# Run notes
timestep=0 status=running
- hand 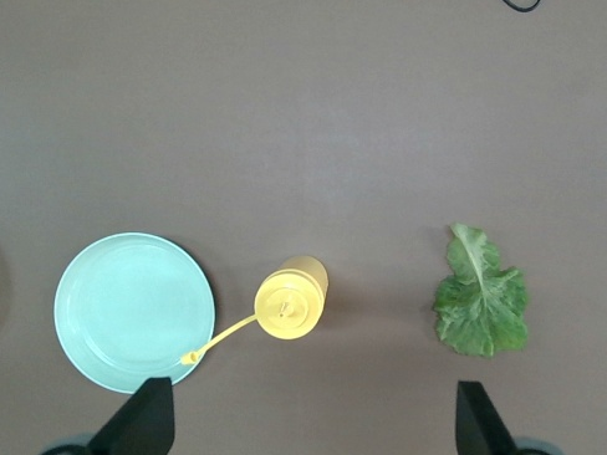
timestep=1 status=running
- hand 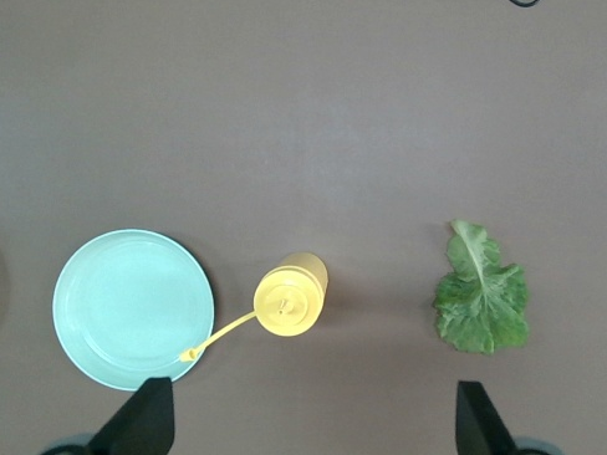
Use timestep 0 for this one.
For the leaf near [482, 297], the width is 11.1 centimetres.
